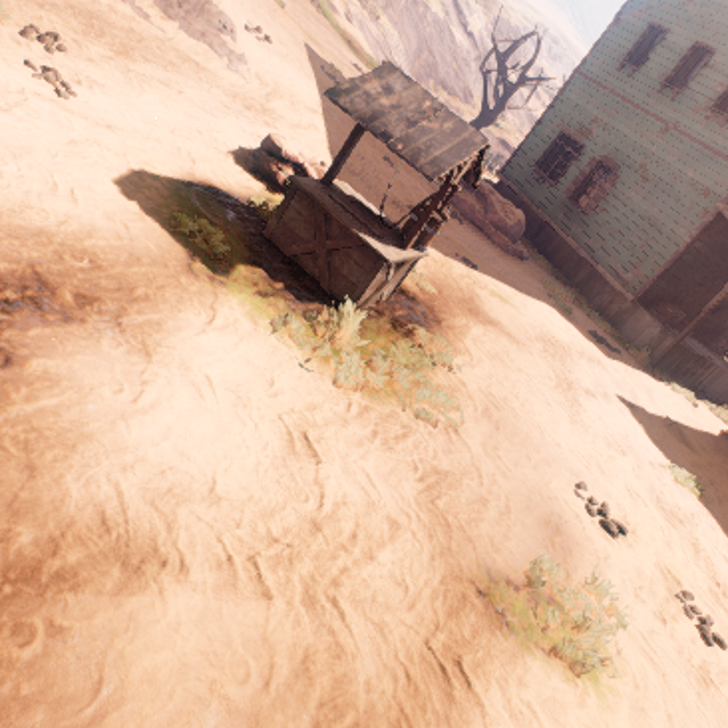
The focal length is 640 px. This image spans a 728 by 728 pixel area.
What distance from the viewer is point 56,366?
4024 millimetres

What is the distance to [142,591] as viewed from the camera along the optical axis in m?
3.17

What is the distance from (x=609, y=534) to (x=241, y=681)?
4.68 metres

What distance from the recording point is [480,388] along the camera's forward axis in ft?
25.1

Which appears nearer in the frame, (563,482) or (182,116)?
(563,482)

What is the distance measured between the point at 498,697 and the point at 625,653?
1.72 m

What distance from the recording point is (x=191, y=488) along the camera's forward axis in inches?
153

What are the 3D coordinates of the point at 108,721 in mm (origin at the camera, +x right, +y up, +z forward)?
(-1029, -1447, 2646)

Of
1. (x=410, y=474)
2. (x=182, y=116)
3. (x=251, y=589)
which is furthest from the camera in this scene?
(x=182, y=116)

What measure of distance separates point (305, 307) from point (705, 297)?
48.9 feet

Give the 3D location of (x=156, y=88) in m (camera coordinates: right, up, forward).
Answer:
(-3.09, 4.13, 9.68)

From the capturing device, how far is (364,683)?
134 inches

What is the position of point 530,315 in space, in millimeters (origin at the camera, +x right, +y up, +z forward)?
(3339, 971, 12540)

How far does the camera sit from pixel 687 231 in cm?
1600

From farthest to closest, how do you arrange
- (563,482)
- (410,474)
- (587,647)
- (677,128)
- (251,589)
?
(677,128) > (563,482) > (410,474) > (587,647) > (251,589)

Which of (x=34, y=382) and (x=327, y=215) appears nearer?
(x=34, y=382)

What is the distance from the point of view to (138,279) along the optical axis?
5.33m

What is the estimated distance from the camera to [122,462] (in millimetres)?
3733

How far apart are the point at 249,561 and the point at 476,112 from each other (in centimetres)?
4086

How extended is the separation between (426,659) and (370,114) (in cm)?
517

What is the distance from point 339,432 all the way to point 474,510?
1331mm

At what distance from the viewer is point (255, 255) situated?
23.3 ft

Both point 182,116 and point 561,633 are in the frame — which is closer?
point 561,633
